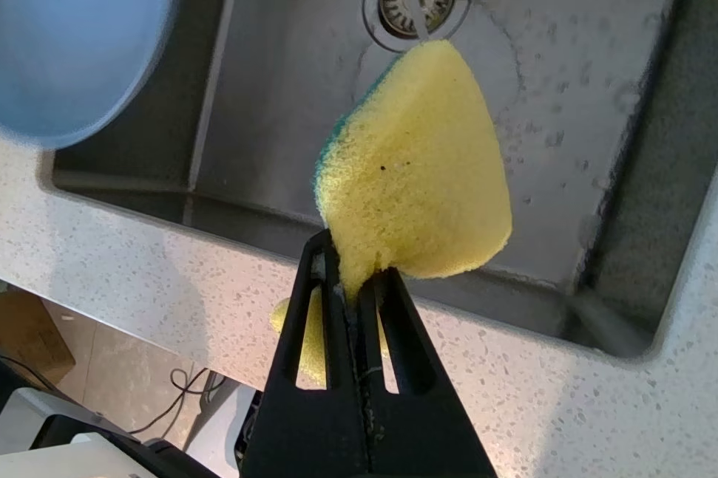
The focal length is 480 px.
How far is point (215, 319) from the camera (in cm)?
37.5
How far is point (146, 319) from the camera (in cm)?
40.3
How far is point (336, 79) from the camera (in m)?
0.555
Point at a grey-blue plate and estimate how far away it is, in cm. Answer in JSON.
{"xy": [49, 60], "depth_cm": 28.9}
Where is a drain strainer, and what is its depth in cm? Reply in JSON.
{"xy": [387, 35], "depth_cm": 52.8}
